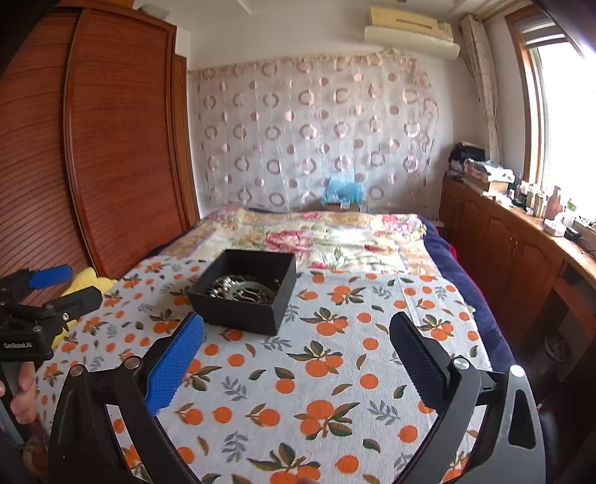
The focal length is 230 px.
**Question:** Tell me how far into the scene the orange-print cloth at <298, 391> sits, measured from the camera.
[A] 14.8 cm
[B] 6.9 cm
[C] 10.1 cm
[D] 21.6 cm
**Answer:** D

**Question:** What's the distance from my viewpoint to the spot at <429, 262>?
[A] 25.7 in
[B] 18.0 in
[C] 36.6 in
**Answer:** C

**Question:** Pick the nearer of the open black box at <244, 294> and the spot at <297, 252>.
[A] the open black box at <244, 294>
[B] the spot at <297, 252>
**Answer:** A

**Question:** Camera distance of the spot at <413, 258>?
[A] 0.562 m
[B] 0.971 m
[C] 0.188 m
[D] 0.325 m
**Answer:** B

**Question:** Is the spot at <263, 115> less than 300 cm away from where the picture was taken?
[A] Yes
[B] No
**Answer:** A

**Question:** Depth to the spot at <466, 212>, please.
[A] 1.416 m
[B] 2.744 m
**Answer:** A

